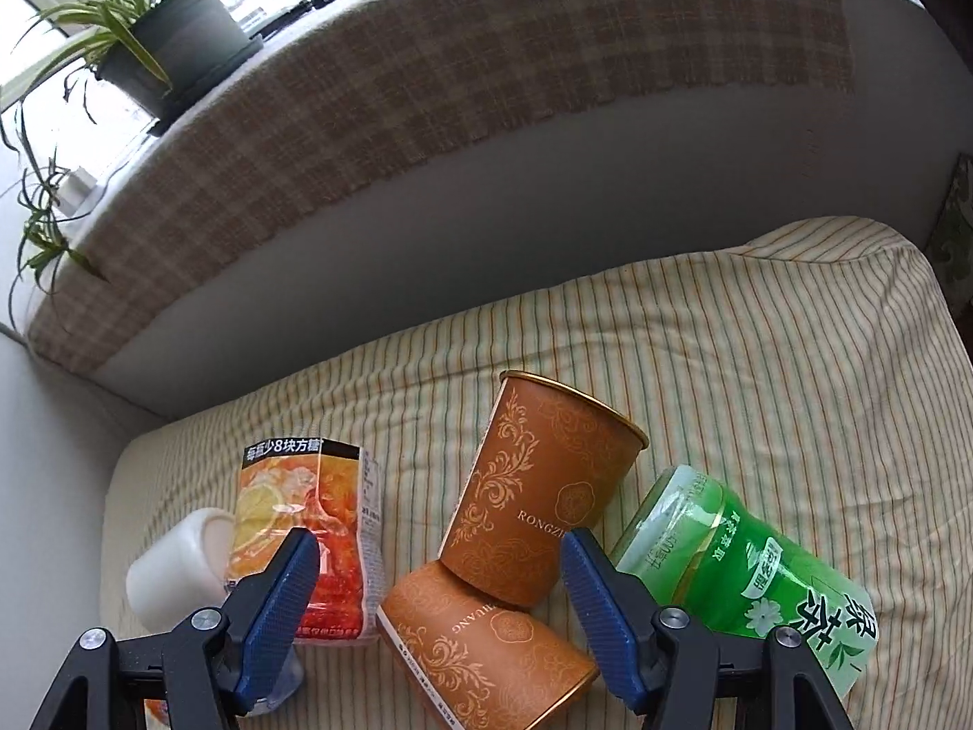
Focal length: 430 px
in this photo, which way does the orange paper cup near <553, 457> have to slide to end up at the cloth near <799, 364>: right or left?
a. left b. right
b
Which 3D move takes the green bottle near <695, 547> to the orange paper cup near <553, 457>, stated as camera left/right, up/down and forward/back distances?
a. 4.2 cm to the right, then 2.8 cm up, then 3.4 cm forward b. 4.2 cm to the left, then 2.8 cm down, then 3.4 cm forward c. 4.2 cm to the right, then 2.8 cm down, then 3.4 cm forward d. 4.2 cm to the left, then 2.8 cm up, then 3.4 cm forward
d
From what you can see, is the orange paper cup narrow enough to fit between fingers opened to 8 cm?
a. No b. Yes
b
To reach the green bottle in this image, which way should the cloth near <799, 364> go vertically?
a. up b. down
b
